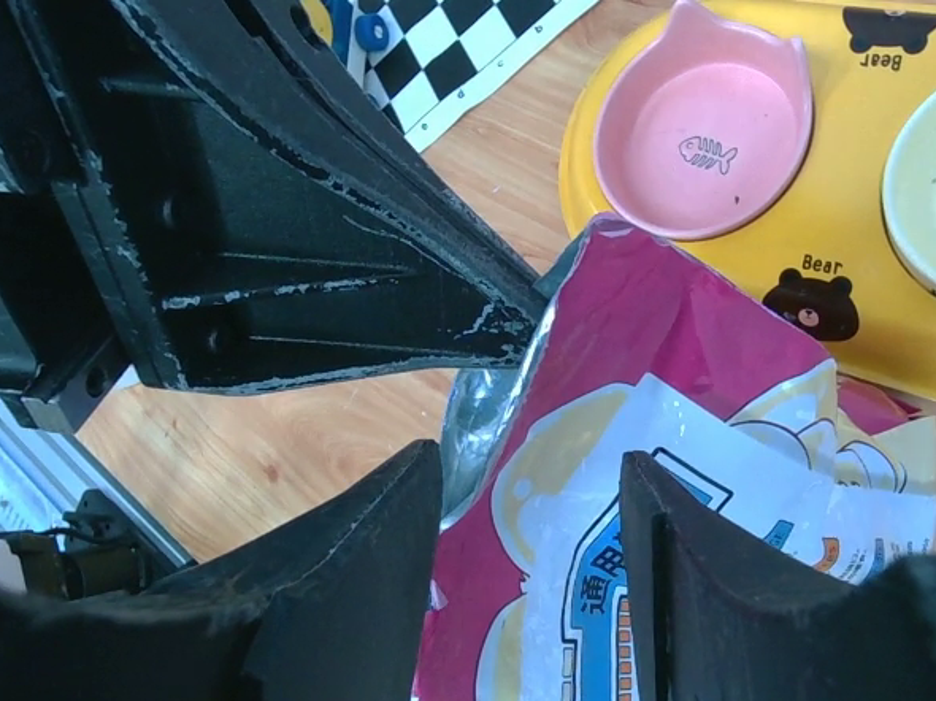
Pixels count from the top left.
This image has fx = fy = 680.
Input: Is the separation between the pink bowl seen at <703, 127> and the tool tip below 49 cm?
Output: yes
